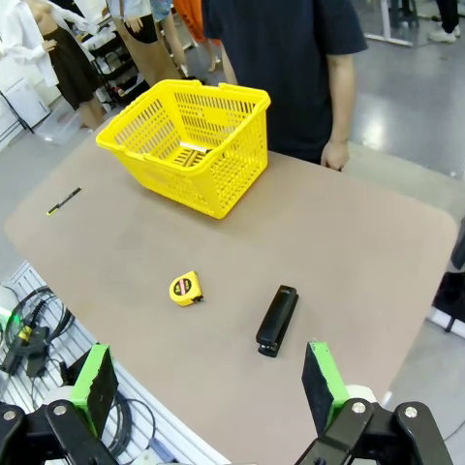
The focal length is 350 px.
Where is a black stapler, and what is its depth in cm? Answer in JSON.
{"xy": [269, 336], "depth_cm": 53.6}
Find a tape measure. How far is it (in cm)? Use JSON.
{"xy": [186, 293], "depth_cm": 65.7}
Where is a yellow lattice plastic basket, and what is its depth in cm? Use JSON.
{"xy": [190, 139], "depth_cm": 94.7}
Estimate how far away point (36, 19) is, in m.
1.856
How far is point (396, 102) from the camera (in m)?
2.160
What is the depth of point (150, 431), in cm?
67.6
